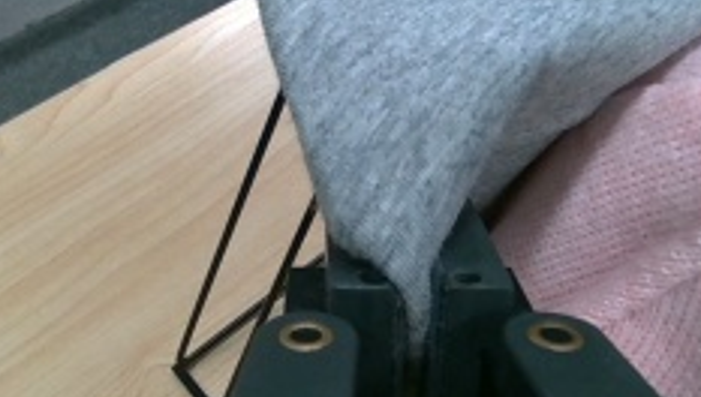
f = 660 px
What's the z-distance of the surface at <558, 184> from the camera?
108 millimeters
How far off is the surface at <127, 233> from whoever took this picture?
320 millimeters
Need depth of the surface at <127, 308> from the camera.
296 millimeters
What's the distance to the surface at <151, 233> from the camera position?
320 millimeters
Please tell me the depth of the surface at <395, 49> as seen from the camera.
92 millimeters
